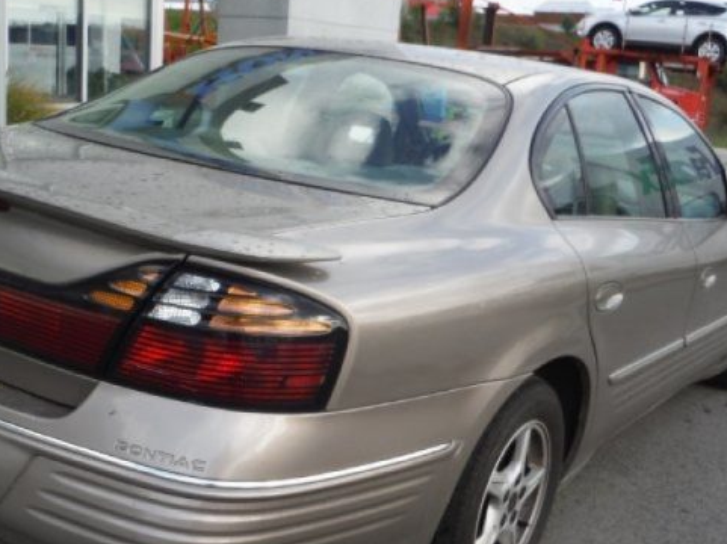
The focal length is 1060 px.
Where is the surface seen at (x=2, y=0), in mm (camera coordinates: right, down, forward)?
(-2490, -1872, 7191)

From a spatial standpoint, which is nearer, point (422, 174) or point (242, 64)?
point (422, 174)

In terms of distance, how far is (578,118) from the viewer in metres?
3.54

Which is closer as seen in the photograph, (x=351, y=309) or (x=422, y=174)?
(x=351, y=309)

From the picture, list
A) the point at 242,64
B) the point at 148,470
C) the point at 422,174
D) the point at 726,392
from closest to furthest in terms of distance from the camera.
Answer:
the point at 148,470
the point at 422,174
the point at 242,64
the point at 726,392

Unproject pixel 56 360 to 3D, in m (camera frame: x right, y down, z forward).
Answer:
(-0.67, 0.19, 2.25)

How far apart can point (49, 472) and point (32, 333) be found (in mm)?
312

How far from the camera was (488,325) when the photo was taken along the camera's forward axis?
2651 millimetres

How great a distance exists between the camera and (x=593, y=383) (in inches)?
131

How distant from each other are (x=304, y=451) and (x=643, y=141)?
92.3 inches

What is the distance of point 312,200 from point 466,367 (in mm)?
575

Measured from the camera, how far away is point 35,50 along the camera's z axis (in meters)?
7.60

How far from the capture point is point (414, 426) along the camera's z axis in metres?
2.45

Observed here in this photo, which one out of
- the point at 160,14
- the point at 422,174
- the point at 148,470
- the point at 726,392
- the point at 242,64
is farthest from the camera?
the point at 160,14

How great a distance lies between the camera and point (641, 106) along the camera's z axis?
4.15m

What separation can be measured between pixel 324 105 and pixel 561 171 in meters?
0.76

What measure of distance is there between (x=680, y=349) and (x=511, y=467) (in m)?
1.41

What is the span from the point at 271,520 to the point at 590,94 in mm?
2154

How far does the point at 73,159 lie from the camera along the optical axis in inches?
111

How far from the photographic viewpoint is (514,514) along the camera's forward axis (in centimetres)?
309

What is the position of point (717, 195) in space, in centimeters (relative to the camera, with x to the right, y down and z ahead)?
(150, -32, 464)

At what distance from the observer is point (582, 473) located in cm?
427
